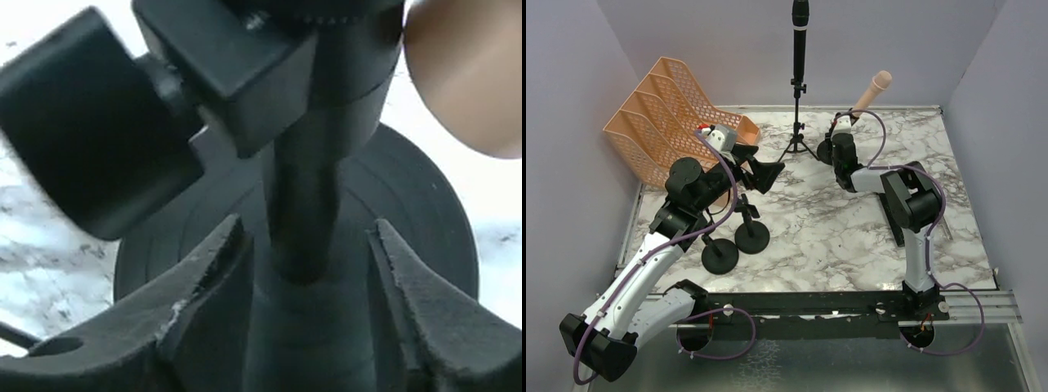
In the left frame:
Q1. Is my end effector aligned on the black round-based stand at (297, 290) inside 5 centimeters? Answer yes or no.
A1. Yes.

